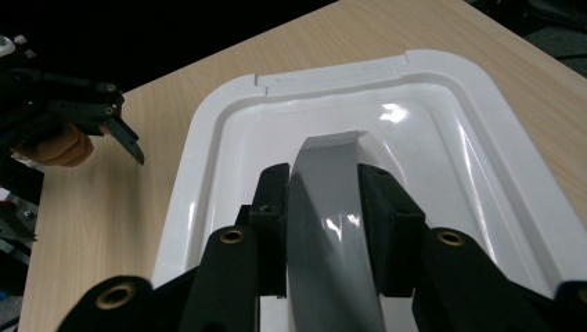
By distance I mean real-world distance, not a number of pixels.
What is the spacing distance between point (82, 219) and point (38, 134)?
0.402ft

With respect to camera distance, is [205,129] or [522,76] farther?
[522,76]

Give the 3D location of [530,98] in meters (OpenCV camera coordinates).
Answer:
(0.236, -0.067, 0.296)

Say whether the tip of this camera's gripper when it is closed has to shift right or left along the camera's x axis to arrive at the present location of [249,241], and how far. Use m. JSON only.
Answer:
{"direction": "left", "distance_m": 0.019}

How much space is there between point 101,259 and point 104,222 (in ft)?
0.144

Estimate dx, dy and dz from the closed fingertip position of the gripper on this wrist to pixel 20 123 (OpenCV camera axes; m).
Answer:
(-0.225, -0.042, 0.123)

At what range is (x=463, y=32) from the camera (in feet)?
1.204

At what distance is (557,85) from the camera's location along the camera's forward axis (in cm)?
29.8

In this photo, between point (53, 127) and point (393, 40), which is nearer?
point (53, 127)

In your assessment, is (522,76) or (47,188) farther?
(47,188)

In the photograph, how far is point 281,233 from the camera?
0.249 ft

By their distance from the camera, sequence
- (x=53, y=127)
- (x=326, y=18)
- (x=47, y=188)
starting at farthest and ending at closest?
1. (x=326, y=18)
2. (x=47, y=188)
3. (x=53, y=127)

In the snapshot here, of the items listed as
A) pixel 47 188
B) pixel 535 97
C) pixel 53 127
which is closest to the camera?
pixel 53 127

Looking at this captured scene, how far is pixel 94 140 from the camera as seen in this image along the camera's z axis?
0.409m

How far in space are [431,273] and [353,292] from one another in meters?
0.021

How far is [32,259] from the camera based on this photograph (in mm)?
323

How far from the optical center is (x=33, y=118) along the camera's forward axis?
24.0 cm

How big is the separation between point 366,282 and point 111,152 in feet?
1.330

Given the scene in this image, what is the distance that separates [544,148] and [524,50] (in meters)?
0.135

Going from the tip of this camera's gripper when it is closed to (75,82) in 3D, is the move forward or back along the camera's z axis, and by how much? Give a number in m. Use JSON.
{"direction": "forward", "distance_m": 0.137}

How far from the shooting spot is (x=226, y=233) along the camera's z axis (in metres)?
0.072

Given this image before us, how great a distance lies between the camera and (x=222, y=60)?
443 millimetres

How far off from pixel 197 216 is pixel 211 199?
0.060 ft

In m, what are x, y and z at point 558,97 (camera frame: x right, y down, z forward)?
(0.259, -0.067, 0.291)

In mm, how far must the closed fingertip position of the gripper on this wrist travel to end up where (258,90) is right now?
93

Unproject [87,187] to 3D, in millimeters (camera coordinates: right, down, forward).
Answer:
(-250, 25, 363)

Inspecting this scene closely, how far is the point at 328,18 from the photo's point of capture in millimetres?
441
